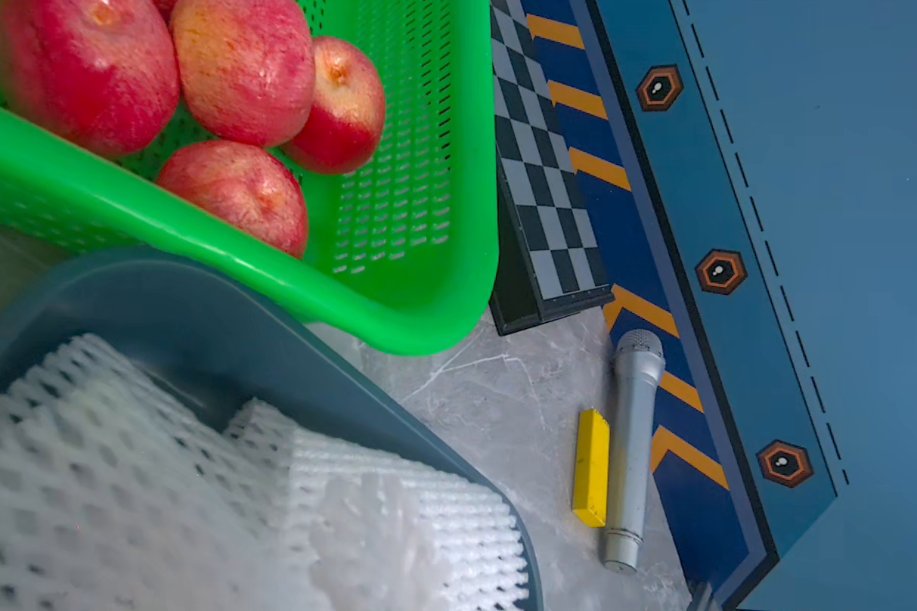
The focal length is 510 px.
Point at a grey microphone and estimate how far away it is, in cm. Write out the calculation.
Pixel: (637, 353)
Endpoints: (629, 573), (643, 330)
Span in the image = √((643 − 629)² + (573 − 330)²) = 243 px
Physical span ≈ 22.6 cm
Distance = focal length × physical span / span in the image = 510 × 22.6 / 243 = 47.4 cm
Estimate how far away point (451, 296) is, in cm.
20.6
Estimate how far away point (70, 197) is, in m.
0.110
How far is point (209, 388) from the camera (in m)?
0.210
